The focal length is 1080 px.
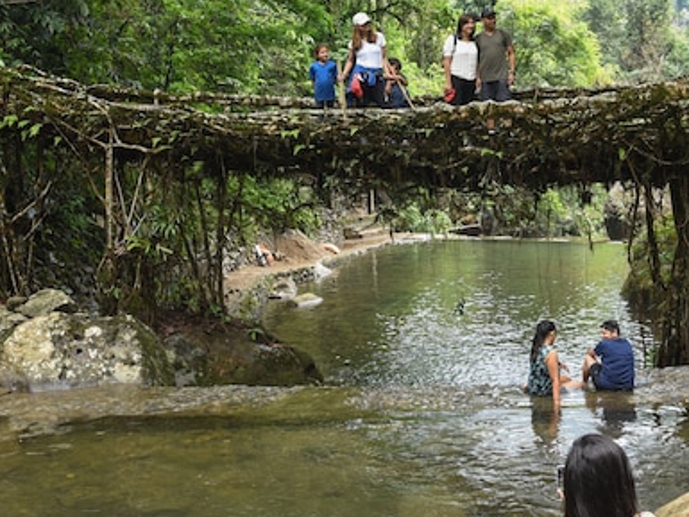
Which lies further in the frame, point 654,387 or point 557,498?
point 654,387

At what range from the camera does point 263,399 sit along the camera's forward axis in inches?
424

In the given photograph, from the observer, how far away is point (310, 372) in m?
13.9

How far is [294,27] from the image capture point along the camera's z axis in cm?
1772

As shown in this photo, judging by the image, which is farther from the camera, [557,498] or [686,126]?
[686,126]

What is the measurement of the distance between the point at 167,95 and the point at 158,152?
2.19 feet

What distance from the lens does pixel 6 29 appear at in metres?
15.6

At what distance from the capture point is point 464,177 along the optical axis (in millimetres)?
11663

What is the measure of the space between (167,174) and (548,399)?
5.08m

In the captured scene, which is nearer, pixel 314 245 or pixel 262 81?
pixel 262 81

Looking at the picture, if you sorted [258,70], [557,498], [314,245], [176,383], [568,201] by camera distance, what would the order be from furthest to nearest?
[568,201] → [314,245] → [258,70] → [176,383] → [557,498]

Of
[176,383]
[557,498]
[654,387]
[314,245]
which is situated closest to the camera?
[557,498]

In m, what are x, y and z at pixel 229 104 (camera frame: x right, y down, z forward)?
(-1.34, -1.83, 12.79)

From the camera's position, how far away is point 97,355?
38.3 ft

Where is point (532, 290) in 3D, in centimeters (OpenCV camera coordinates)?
(389, 65, 2213)

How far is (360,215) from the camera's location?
36.0m

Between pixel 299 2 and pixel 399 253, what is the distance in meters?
13.9

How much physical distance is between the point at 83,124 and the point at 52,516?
18.5ft

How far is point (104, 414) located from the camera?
34.3 feet

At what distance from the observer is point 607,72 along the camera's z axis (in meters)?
43.5

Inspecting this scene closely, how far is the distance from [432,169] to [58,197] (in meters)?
5.42

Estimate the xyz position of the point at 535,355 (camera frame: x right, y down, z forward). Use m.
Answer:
(1.83, 0.91, 10.28)

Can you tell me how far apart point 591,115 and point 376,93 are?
3017 mm
